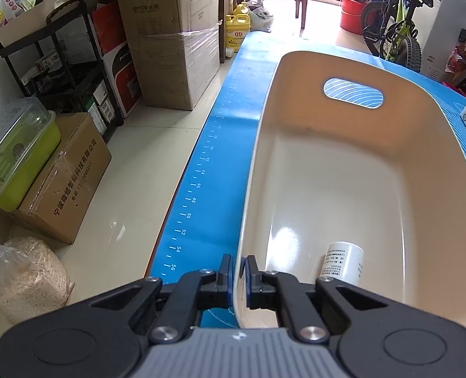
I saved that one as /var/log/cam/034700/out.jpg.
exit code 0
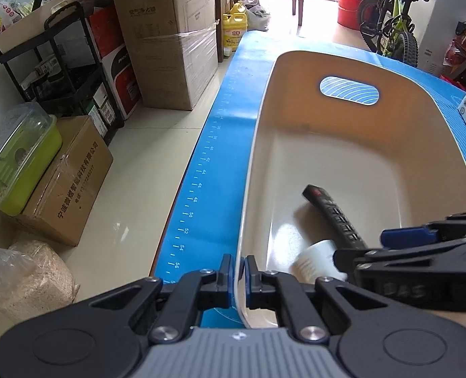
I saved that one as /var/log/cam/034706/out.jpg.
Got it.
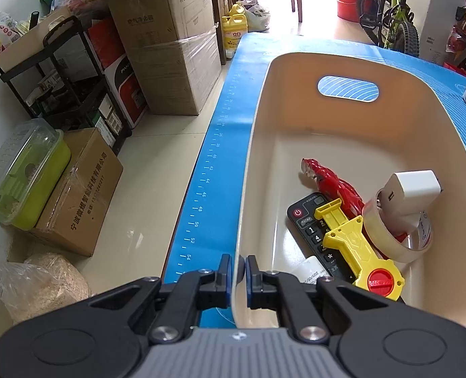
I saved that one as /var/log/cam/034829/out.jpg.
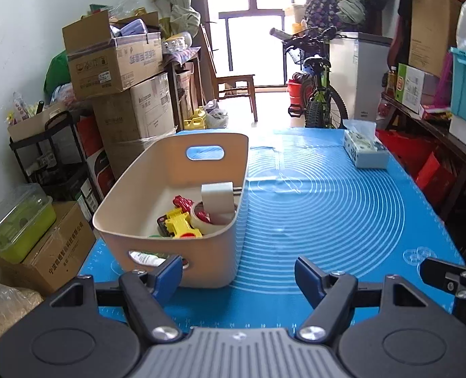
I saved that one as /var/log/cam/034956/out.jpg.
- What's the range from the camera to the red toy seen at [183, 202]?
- 44.1 centimetres.
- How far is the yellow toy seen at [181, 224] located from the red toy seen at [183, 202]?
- 7.0 centimetres.
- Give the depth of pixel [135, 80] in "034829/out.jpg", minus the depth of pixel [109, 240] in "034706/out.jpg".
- 23.5 centimetres.
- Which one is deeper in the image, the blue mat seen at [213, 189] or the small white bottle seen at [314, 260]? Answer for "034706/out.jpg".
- The blue mat.
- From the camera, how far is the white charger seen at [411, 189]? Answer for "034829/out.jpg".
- 17.6 centimetres.
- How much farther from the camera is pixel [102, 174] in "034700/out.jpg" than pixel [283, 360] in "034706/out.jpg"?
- 79.1 centimetres.
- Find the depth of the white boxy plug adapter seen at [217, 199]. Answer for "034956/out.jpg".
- 38.8 centimetres.
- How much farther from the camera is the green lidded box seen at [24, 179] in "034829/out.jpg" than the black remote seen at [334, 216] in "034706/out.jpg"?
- 29.8 centimetres.
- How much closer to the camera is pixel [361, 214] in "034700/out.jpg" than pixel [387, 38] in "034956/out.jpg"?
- 88.3 centimetres.
